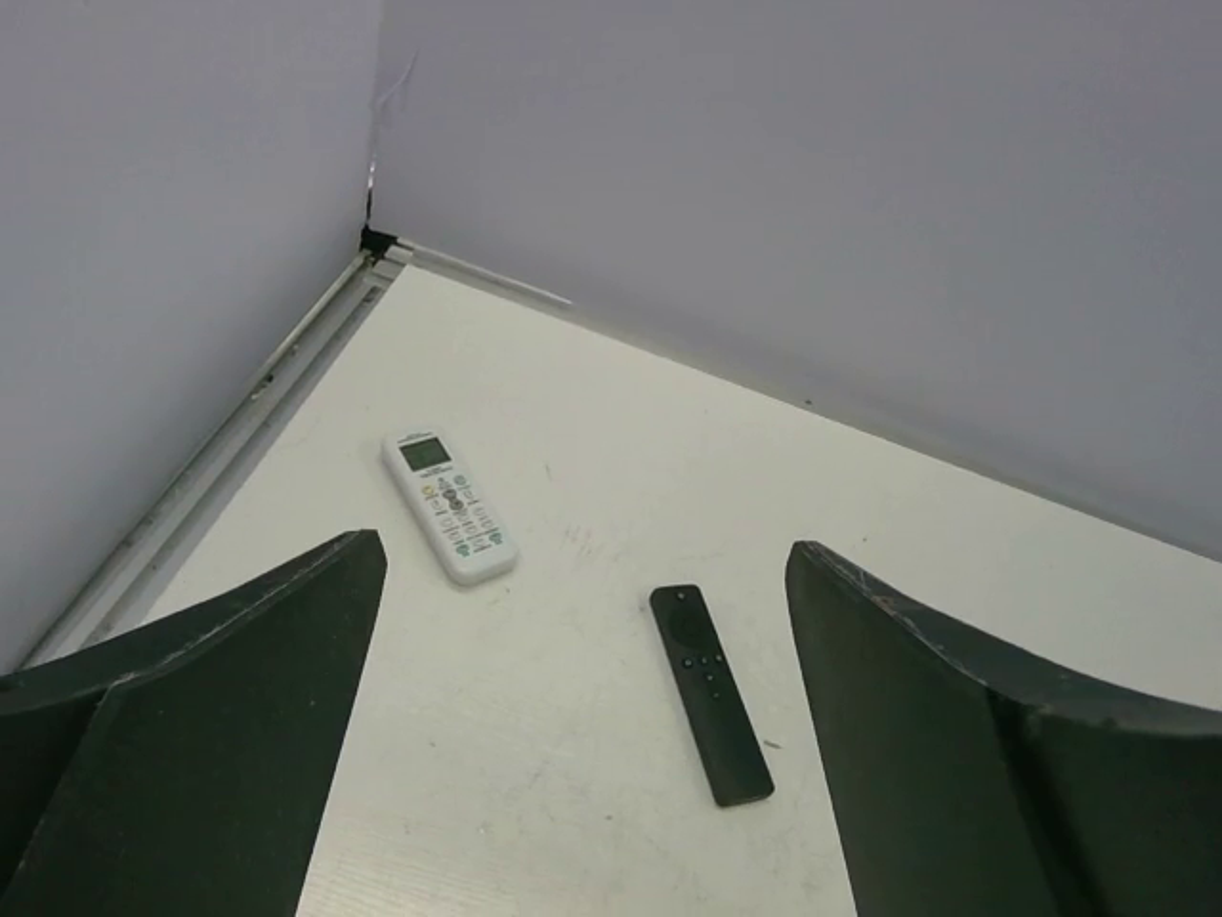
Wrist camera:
| longest extent of the black remote seen at column 732, row 755 (cm) | 14.6 |
| estimated depth of the white remote seen at column 472, row 545 (cm) | 50.6 |
| width of the black remote seen at column 732, row 755 in scene (cm) | 3.5 |
| the white remote seen at column 472, row 545 width, estimated (cm) | 4.8 |
| the white remote seen at column 472, row 545 to the black remote seen at column 732, row 755 straight line (cm) | 21.4 |
